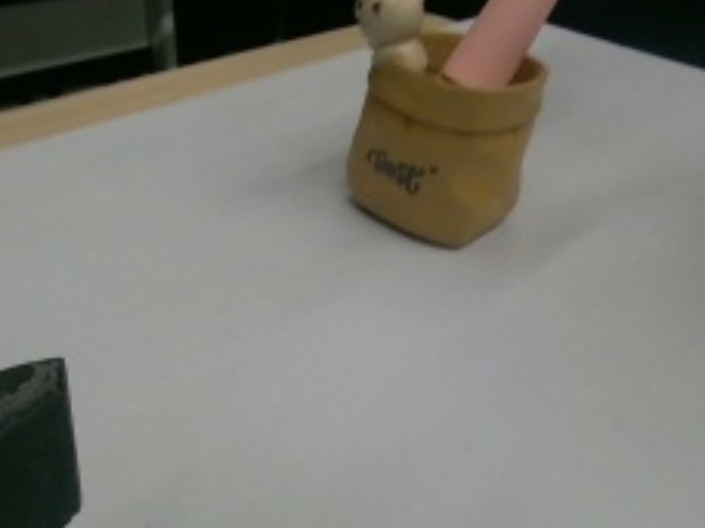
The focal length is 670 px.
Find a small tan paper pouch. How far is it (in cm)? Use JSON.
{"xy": [440, 137], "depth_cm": 28.6}
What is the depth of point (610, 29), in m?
0.669
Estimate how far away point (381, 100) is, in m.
0.297
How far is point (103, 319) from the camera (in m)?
0.262
